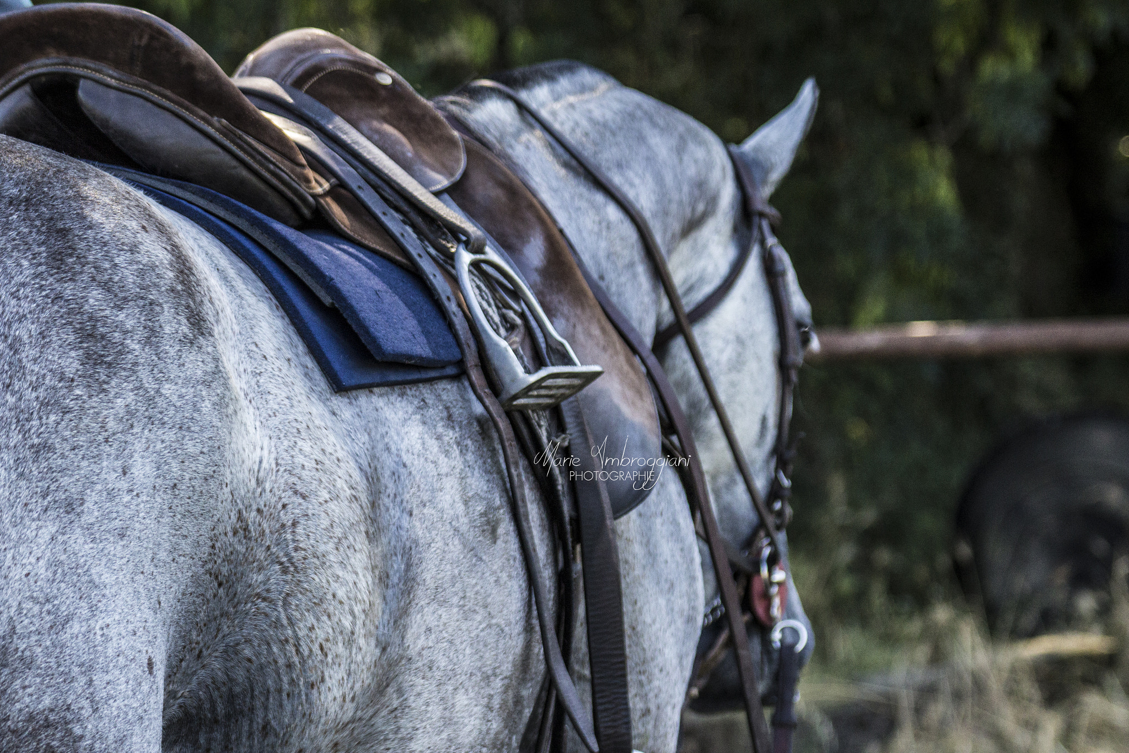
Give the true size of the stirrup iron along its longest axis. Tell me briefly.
Probably 14.6 centimeters.
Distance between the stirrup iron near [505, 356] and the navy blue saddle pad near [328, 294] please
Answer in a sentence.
I'd say 14.8 centimeters.
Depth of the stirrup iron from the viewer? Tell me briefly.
Depth: 110.5 centimeters.
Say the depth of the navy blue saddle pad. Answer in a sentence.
I'd estimate 104.0 centimeters.
